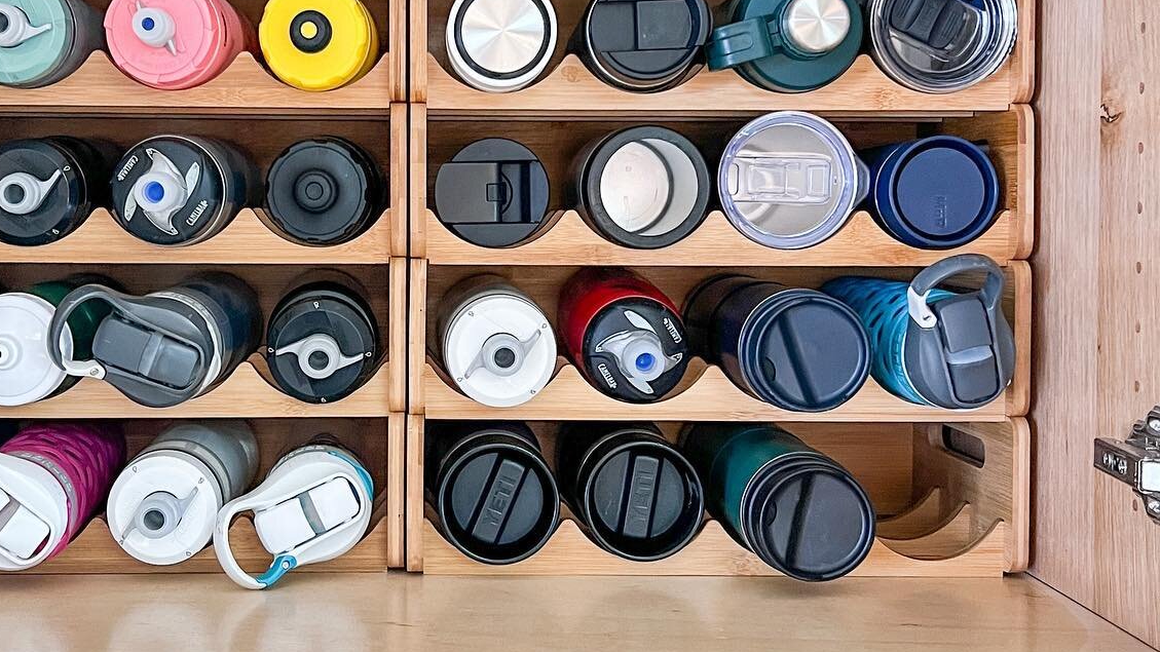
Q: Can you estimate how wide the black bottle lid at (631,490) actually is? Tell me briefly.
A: Roughly 0.067 metres.
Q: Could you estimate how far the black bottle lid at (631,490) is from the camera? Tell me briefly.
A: Close to 0.907 metres.
